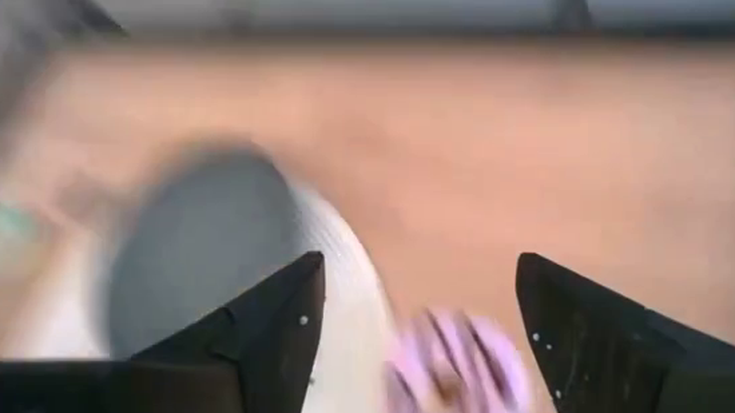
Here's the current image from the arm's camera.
* **front-most of the spot at (365, 116), the pink donut at (457, 380):** the pink donut at (457, 380)
* **which farther the spot at (291, 330) vs the spot at (624, 182):** the spot at (624, 182)
* **Distance (the pink donut at (457, 380), the spot at (430, 62)):** 22.7 cm
* **the spot at (267, 369) camera depth:** 6.7 cm
